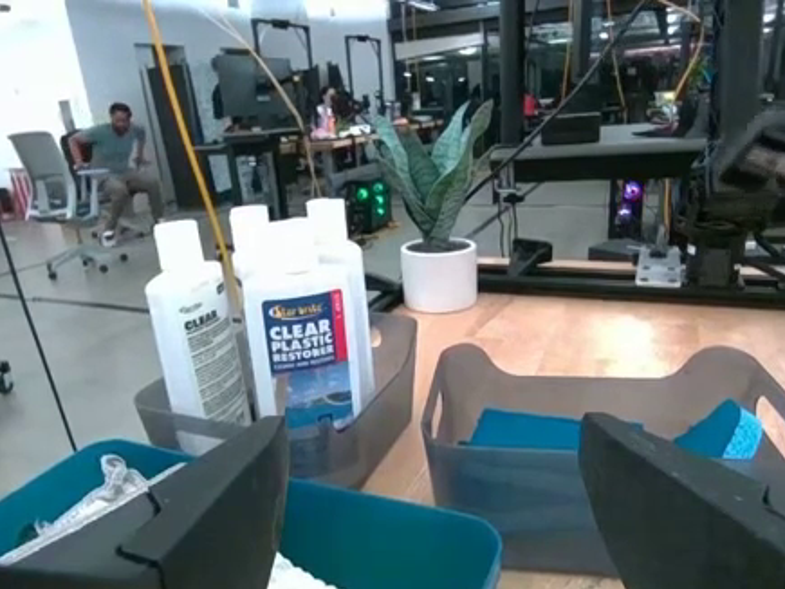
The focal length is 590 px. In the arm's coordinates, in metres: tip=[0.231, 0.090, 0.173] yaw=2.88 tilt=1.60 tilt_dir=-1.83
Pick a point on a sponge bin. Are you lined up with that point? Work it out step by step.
Sponge bin: pixel (518, 486)
Going straight down, the gripper lands: below the picture
Error right in the picture ≈ 0.055 m
Error up in the picture ≈ 0.178 m
Picture right, in the arm's axes = (cos(yaw), sin(yaw)) = (cos(2.88), sin(2.88)) = (-0.966, 0.259)
Picture up, in the arm's axes = (-sin(yaw), cos(yaw)) = (-0.259, -0.966)
Move = error right × picture right + error up × picture up = 0.055 × (-0.966, 0.259) + 0.178 × (-0.259, -0.966) = (-0.099, -0.158) m
New position = tip + move = (0.231, 0.090) + (-0.099, -0.158) = (0.132, -0.068) m
Length of the move = √((-0.099)² + (-0.158)²) = 0.186 m
Lined up (within 0.02 m)? 0.186 ≥ 0.02, so no
